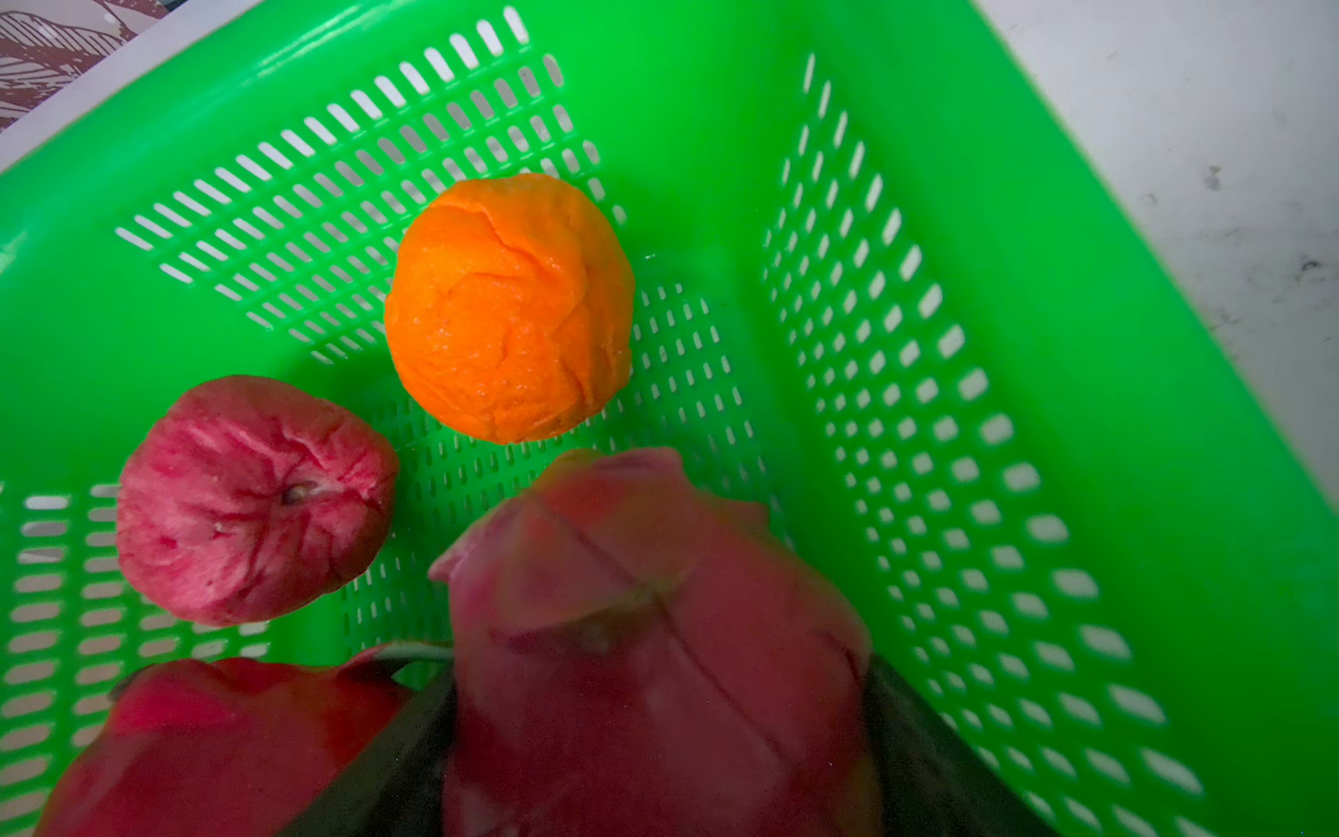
| the orange ball measured width | 6.4 cm |
| camera depth of the green basket | 9.2 cm |
